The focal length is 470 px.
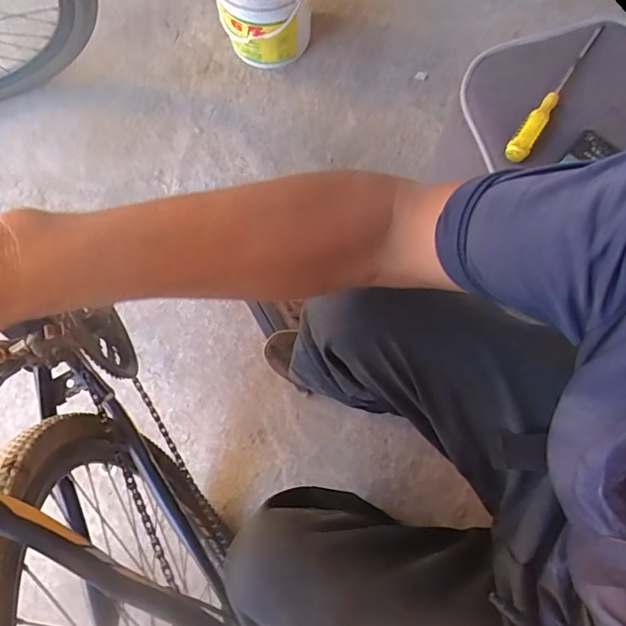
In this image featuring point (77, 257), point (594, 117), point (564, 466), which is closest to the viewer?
point (77, 257)

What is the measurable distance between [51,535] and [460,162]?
0.646 metres

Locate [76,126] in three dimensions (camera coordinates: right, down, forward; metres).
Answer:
(-0.520, -0.410, 1.039)

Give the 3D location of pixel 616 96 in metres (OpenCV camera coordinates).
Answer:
(0.388, -0.276, 0.605)

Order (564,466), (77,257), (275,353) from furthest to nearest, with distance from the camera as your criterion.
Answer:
1. (275,353)
2. (564,466)
3. (77,257)

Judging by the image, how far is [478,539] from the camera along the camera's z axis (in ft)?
1.654

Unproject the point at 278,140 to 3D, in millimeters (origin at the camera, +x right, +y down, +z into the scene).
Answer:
(-74, -365, 1002)

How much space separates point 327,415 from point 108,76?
2.909 feet

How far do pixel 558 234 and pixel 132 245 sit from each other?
21.4 cm

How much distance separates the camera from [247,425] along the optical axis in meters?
0.867

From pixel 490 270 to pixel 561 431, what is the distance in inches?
5.18

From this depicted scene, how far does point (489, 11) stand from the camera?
970mm

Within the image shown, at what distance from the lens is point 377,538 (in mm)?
450

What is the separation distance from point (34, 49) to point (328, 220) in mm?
1006

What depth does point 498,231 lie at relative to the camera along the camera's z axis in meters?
0.254

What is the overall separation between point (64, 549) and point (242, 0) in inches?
35.64

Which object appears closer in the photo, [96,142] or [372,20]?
[96,142]

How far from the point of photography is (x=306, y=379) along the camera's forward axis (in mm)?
744

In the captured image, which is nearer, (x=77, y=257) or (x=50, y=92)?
(x=77, y=257)

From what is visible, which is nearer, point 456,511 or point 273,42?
point 456,511

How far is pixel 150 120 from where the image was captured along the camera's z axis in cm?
102.5

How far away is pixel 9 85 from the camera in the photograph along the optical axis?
102.5 cm

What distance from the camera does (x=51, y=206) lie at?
987 millimetres
